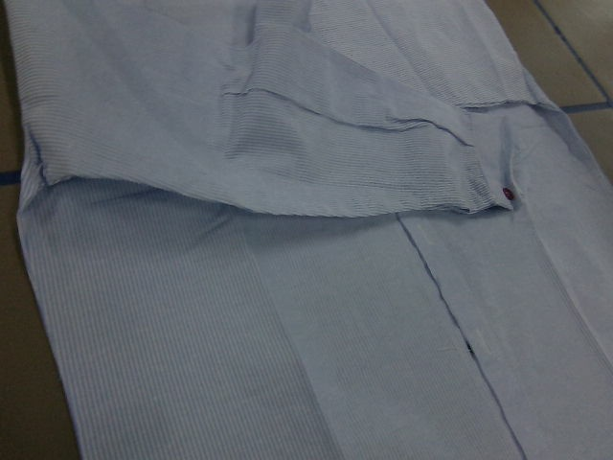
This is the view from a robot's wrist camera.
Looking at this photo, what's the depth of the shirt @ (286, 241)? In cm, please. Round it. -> about 32 cm
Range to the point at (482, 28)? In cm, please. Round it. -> about 54 cm
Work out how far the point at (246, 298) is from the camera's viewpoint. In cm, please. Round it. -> about 29 cm
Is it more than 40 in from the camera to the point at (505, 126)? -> no
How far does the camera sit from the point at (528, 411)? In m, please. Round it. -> about 0.33 m
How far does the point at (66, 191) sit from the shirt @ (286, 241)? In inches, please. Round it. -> about 6 in
